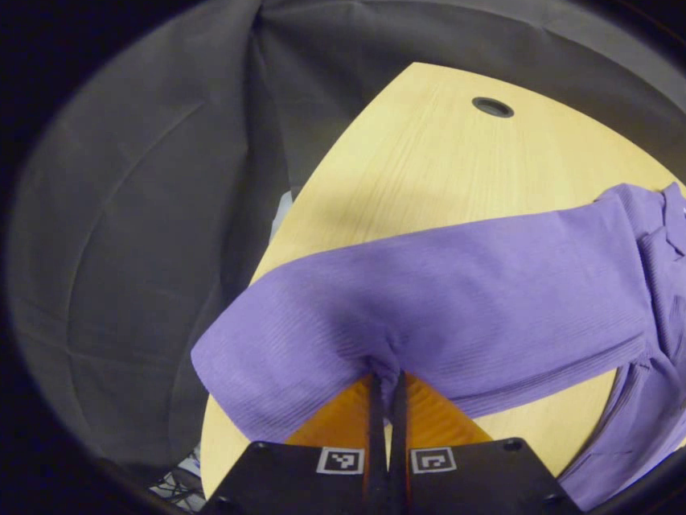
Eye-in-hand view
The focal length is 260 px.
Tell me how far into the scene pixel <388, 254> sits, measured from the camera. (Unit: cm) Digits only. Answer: 15.6
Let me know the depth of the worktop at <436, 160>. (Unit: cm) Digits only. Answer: 18.9
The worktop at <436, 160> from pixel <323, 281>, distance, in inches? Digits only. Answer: 5.6
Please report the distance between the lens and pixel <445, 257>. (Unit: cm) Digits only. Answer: 14.9
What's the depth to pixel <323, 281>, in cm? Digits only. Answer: 15.1
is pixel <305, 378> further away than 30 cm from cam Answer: Nope.
